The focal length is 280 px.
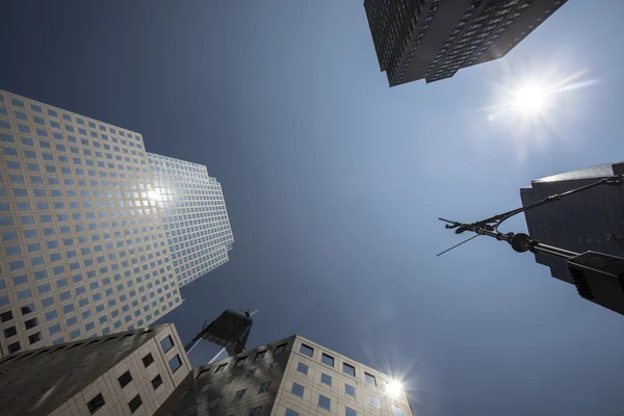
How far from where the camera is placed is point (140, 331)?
39.2 m

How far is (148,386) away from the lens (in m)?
31.3

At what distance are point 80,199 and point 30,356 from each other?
2933cm

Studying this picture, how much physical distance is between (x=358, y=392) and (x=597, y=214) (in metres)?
52.7

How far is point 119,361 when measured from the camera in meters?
29.5

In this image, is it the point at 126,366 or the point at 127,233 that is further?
the point at 127,233

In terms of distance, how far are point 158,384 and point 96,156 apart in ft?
176

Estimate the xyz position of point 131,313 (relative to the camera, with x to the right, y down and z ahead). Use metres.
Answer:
(-40.32, 23.59, 62.88)

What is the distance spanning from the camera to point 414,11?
63000 mm

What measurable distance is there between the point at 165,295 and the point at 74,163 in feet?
124

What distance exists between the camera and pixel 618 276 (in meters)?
5.07

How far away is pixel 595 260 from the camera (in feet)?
19.4

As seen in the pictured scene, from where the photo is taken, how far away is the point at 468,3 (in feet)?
192

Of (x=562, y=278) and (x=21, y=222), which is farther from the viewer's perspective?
(x=562, y=278)

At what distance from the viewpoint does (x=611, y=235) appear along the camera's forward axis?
47.7m

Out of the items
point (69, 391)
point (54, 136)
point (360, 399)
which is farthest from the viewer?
point (54, 136)

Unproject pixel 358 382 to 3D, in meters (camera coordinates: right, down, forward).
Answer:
(5.82, 21.92, 35.41)

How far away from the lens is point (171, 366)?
35.5m

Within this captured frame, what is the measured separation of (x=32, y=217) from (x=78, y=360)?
29.1 m

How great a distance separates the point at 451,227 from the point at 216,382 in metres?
35.5

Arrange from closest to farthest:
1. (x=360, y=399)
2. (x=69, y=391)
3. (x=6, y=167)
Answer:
(x=69, y=391), (x=360, y=399), (x=6, y=167)

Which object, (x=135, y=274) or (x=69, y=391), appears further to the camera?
(x=135, y=274)

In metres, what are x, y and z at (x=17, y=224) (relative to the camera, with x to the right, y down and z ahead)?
(-47.31, 2.59, 45.16)
